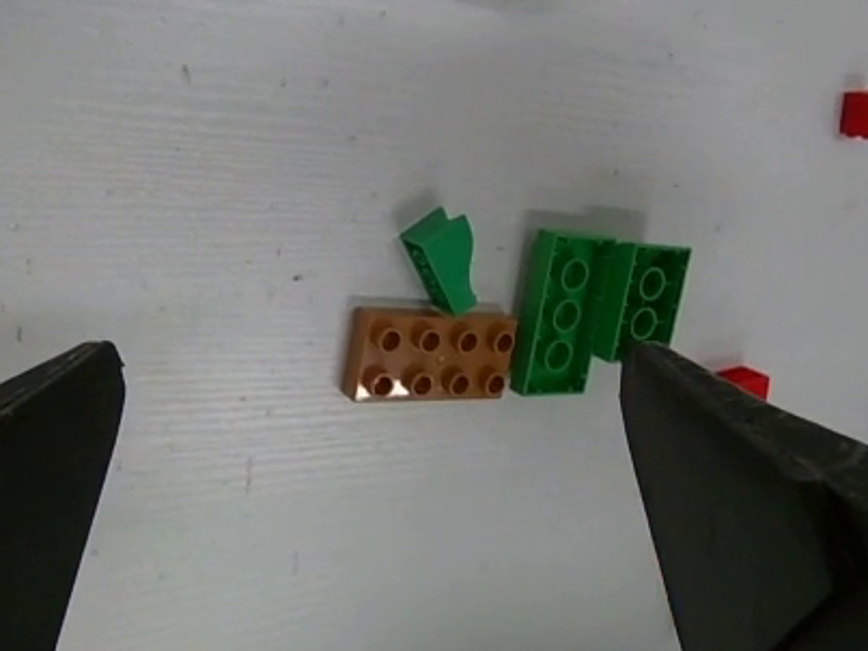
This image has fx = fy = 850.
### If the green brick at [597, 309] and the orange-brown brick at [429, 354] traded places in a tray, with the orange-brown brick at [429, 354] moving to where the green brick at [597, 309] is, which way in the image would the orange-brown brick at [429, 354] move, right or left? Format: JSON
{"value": "right"}

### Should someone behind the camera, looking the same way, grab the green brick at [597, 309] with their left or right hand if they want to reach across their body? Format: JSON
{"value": "left"}

